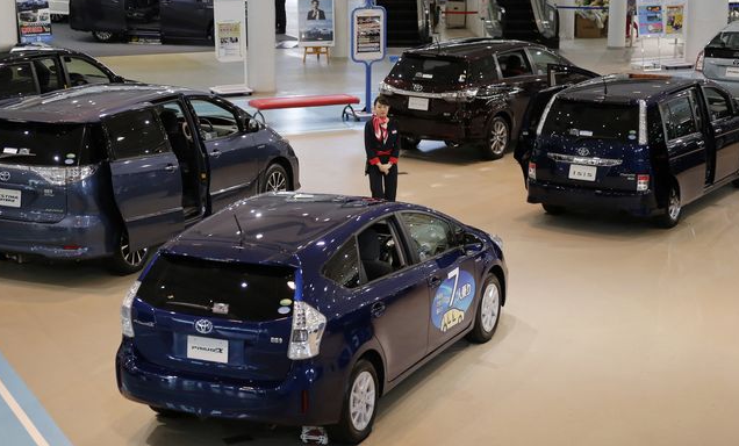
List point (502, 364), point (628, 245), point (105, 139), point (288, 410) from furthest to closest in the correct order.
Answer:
point (628, 245)
point (105, 139)
point (502, 364)
point (288, 410)

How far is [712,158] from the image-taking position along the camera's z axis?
42.6ft

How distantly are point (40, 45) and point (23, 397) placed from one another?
317 inches

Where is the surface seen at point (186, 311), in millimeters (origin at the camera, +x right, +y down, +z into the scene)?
(-1031, 501, 6848)

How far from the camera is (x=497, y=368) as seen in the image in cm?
850

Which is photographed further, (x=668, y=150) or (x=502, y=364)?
(x=668, y=150)

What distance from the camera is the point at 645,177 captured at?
467 inches

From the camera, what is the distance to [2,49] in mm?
14667

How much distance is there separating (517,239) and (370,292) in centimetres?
504

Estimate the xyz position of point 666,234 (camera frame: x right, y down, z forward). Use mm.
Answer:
(3025, 112, 12349)

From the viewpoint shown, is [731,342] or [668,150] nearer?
[731,342]

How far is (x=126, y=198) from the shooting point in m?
10.2

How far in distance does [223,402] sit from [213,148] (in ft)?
16.8

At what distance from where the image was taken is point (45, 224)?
10.0m

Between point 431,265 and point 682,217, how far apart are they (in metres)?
5.80

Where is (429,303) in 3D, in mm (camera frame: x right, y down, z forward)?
(392, 529, 7945)

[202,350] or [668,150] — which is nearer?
[202,350]

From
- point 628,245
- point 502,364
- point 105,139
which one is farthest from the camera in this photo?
point 628,245

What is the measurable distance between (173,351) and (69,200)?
345 centimetres

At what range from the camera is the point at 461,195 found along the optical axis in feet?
46.0

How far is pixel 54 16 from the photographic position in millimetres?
31783

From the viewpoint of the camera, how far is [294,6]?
41.8m

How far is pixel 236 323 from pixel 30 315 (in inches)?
139
